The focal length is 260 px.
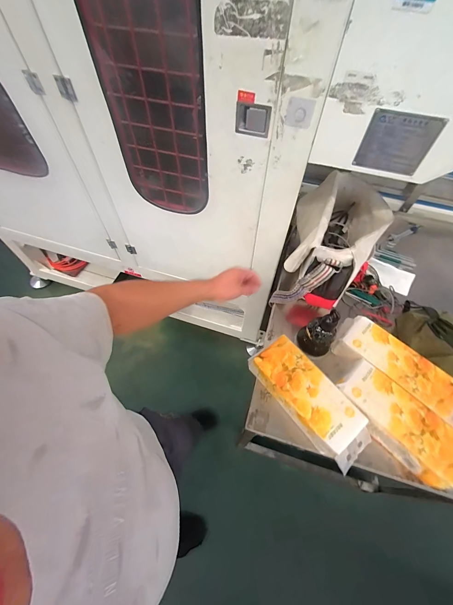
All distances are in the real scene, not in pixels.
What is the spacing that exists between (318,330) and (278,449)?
0.878m

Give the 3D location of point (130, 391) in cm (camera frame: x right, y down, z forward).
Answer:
(-64.6, 59.6, 174.8)

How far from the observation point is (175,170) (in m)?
0.845

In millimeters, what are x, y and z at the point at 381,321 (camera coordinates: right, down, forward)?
(550, 68, 926)

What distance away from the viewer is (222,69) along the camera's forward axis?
57.5cm

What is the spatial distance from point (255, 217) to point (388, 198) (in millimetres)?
827

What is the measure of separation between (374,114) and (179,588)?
7.025 feet

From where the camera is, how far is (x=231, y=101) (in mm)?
615

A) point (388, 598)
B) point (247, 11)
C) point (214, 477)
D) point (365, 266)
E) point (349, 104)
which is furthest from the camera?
point (214, 477)

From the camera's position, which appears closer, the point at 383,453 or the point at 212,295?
the point at 212,295

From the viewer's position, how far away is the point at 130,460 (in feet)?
1.032

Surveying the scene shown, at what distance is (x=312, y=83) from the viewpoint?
53.9 cm

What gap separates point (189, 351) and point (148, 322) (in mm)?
1302

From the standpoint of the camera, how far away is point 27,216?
4.372ft

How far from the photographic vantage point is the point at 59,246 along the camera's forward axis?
4.799 feet

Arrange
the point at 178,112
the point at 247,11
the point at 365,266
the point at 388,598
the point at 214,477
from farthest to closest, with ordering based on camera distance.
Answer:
1. the point at 214,477
2. the point at 388,598
3. the point at 365,266
4. the point at 178,112
5. the point at 247,11

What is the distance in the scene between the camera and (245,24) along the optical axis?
50.2cm

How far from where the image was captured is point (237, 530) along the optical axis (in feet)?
5.010

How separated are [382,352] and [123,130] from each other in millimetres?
1009

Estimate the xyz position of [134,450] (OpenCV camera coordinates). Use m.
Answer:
(-0.116, 0.186, 0.328)

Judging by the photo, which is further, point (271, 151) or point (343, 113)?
point (271, 151)

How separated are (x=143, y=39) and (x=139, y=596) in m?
0.963
